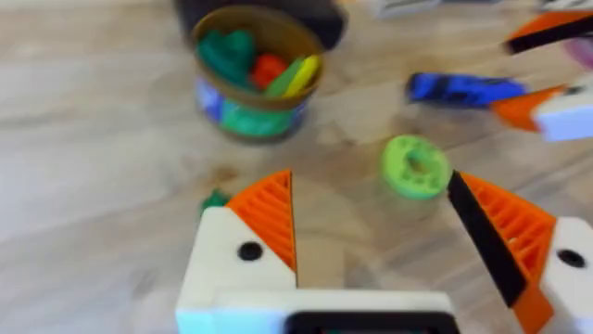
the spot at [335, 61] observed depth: 527 mm
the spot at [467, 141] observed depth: 505 mm
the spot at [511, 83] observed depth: 529 mm
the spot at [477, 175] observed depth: 473 mm
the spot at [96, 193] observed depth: 335 mm
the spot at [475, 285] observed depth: 386 mm
